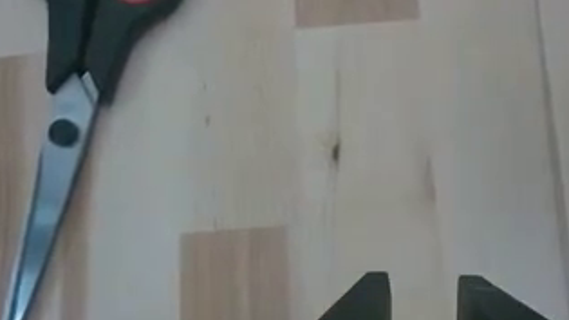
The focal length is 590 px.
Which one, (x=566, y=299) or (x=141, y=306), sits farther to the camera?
(x=141, y=306)

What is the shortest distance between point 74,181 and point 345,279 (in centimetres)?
10.5

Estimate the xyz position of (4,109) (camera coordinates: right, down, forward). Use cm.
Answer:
(-10.4, -1.9, 23.8)

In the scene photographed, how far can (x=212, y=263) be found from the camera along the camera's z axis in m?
0.21

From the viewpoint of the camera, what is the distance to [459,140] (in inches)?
7.84

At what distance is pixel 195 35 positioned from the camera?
23.0cm

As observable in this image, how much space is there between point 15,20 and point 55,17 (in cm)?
2.4

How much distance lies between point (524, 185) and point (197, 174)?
115mm

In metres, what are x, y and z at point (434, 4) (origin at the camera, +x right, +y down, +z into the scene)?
(0.056, -0.057, 0.214)

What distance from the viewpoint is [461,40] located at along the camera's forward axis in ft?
0.68

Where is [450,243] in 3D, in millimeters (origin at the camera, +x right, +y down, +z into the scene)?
(56, 28, 191)

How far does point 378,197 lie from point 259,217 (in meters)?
0.04

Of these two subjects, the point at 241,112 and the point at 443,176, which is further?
the point at 241,112

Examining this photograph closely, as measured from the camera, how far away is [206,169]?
215 millimetres

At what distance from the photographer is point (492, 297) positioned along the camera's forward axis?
0.09 metres

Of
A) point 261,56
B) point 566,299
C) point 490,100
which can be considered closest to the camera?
point 566,299

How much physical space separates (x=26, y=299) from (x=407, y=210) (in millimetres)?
136

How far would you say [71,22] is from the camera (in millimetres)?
231

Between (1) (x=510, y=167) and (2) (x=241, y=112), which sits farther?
(2) (x=241, y=112)

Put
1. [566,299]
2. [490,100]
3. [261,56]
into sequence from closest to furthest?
[566,299], [490,100], [261,56]

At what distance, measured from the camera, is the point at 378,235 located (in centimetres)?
19.6

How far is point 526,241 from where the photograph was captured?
0.608 feet

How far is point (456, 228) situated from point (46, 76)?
157 millimetres
